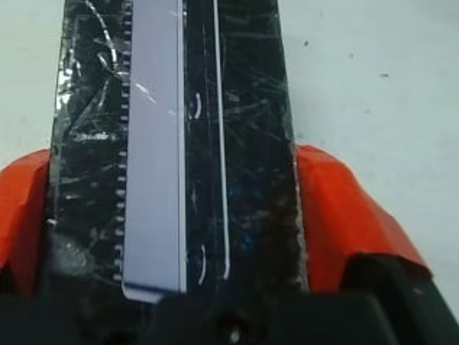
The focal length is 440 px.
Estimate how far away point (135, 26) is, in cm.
12.5
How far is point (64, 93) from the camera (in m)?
0.12
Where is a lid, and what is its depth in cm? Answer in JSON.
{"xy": [174, 23], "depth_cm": 12.6}
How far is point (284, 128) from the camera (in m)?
0.12
